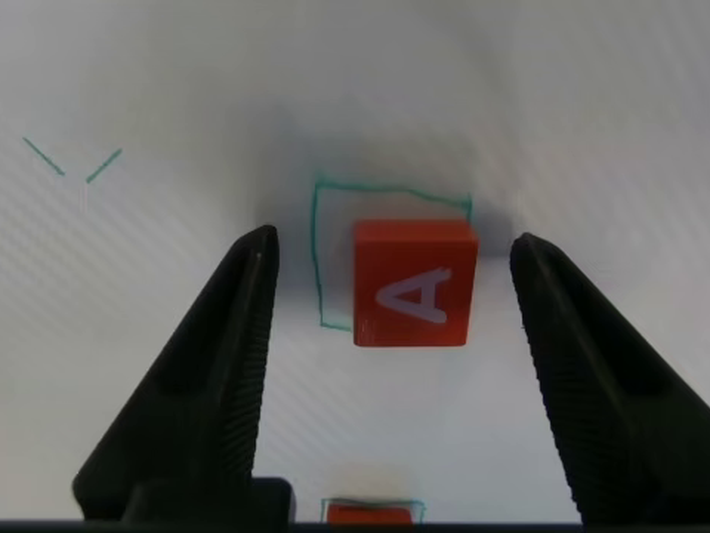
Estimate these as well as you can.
Can you tell me whether the point at (536, 477) or the point at (524, 42) is closer to the camera?
A. the point at (536, 477)
B. the point at (524, 42)
Answer: B
Is it more than 29 mm from the camera to the point at (676, 446)?
A. No
B. Yes
Answer: B
The point at (408, 283) is how far from the camera?
A. 1022 mm
B. 494 mm
C. 239 mm
D. 115 mm
Answer: D
Find the depth of the point at (90, 85).
A. 62 mm
B. 20 mm
C. 110 mm
D. 35 mm
Answer: C
